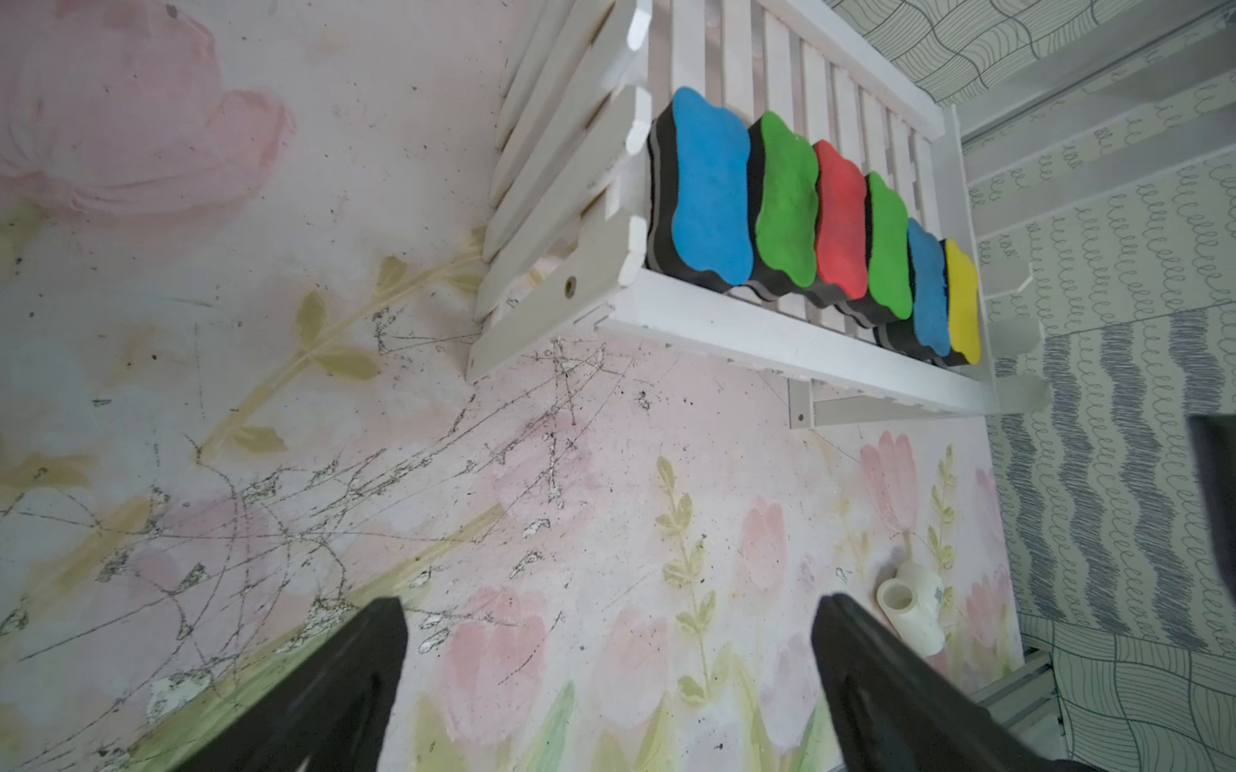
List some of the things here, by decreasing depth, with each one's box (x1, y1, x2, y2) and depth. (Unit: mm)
- white slatted rack: [467, 0, 1047, 428], 255 mm
- blue sponge eraser: [908, 218, 951, 356], 231 mm
- green sponge eraser: [838, 172, 913, 327], 212 mm
- green sponge eraser: [747, 112, 819, 300], 184 mm
- blue sponge eraser: [649, 88, 754, 291], 162 mm

